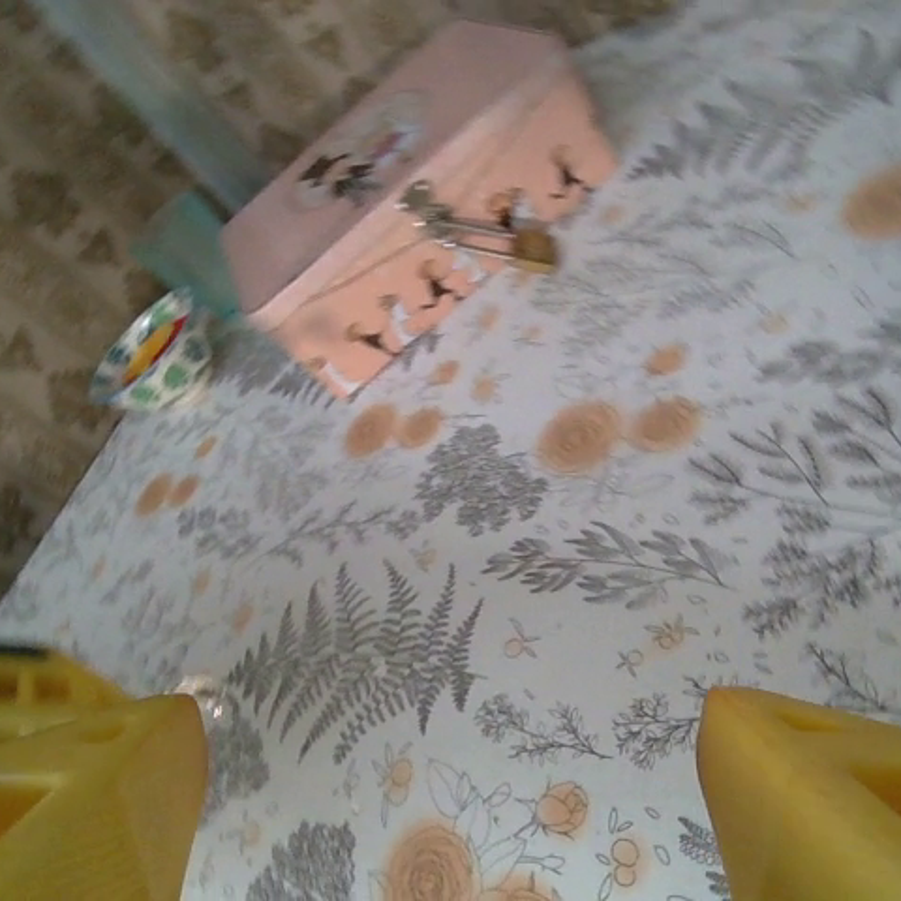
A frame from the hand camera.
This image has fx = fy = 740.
Horizontally, the small silvery key at (532, 252) is offset from the gripper to the right.
Depth aside, aligning with the pink box at (485, 113) needs a move of 2.6 cm to the right and 7.0 cm up.
To be level with the pink box at (485, 113), the gripper must still advance 38.0 cm.
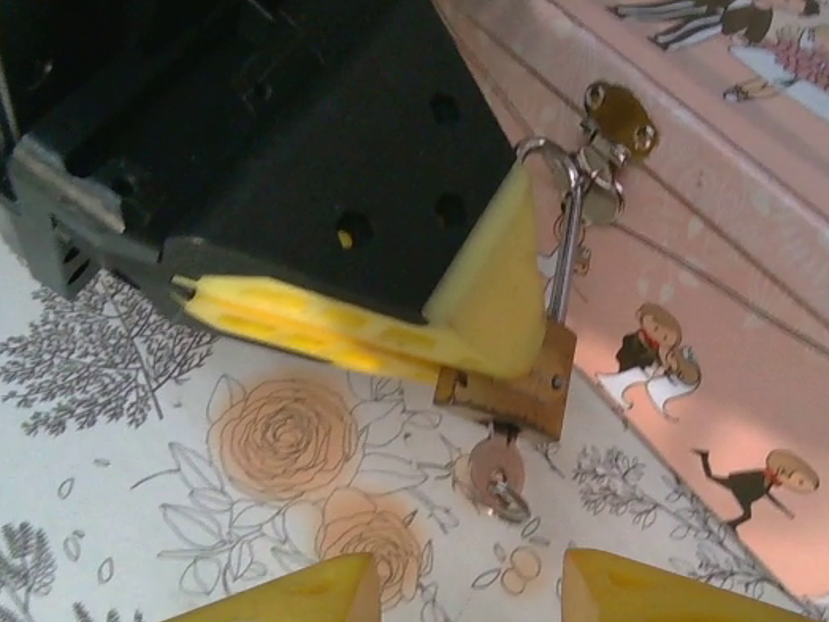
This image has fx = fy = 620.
Horizontally, the box at (810, 406) is offset from the gripper to the right.
To be level with the box at (810, 406), the gripper must still advance 5.6 cm.
